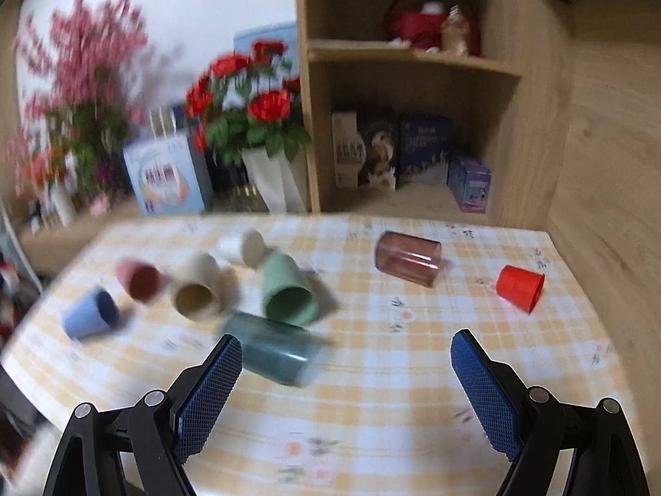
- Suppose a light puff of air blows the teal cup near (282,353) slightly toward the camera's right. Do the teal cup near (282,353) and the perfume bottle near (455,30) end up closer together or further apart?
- closer together
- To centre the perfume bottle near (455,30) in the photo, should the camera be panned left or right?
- right
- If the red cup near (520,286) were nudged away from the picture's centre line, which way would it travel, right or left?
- right
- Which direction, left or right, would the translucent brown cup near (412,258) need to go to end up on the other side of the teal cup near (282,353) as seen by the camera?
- left
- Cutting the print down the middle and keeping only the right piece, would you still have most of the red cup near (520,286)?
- yes
